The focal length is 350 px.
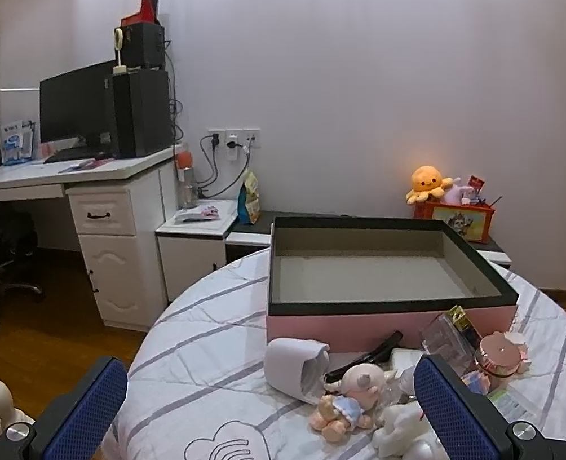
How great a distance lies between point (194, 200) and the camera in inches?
62.84

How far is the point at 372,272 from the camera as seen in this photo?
480mm

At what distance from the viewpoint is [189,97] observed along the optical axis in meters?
1.53

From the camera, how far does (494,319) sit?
32.3cm

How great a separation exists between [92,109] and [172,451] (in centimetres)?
166.3

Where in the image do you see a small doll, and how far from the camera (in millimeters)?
(346, 402), 243 millimeters

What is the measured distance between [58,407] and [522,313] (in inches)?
19.32

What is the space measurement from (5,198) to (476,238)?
83.72 inches

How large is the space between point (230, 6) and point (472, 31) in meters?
1.11

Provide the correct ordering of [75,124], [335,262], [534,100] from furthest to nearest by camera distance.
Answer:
[75,124] > [534,100] > [335,262]

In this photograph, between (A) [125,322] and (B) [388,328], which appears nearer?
(B) [388,328]

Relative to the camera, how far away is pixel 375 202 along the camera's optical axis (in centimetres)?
159.0

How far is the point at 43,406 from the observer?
0.94 meters

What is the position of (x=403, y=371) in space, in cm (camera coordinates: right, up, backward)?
(10.7, -12.2, -27.2)

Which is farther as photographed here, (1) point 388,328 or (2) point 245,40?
(2) point 245,40

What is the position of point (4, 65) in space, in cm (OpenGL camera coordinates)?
(-181.5, 115.2, -155.8)

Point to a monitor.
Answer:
(79, 112)

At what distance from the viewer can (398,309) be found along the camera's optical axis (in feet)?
1.04

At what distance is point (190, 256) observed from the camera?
1389 mm

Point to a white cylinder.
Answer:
[296, 371]
